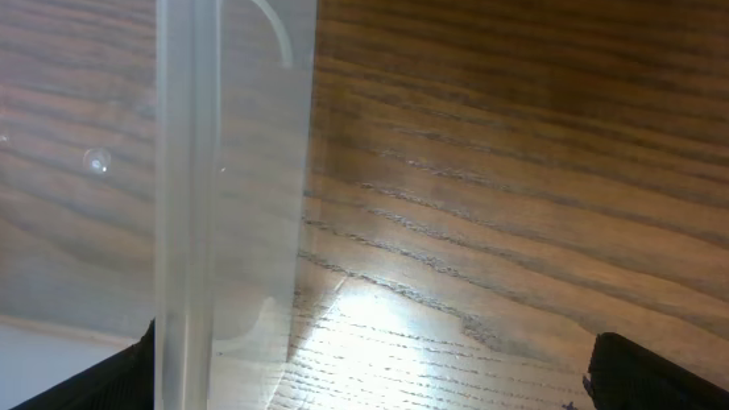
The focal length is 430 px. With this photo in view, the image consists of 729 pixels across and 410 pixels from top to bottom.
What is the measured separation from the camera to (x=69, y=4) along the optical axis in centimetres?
17.0

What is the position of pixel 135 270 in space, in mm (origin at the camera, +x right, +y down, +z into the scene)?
(-99, 29, 187)

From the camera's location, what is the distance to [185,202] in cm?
17.3

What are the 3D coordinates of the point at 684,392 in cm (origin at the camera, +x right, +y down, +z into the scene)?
(5.3, 3.1, 6.7)

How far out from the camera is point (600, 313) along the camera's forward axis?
0.510ft

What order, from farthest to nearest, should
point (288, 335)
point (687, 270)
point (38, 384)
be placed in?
1. point (38, 384)
2. point (288, 335)
3. point (687, 270)

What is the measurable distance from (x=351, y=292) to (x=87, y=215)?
11.8 cm

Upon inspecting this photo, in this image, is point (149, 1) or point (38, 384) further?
point (38, 384)

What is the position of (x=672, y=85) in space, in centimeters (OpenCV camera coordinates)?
(10.3, -4.0, 13.8)

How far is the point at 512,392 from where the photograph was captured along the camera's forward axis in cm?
16.7

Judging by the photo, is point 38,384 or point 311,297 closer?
point 311,297

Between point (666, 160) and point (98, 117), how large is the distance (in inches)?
8.47

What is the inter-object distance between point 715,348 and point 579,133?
9.5 centimetres

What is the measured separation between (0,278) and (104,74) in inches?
4.35

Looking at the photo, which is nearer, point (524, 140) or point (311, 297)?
point (524, 140)

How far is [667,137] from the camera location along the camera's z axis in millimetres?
141

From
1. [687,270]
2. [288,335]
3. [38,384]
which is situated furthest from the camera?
[38,384]

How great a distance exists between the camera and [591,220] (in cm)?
15.0

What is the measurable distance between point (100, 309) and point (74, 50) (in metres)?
0.110

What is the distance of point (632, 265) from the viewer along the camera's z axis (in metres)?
0.150

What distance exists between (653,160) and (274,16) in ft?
0.465

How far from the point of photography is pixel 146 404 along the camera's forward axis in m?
0.085

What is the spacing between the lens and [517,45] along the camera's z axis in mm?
144
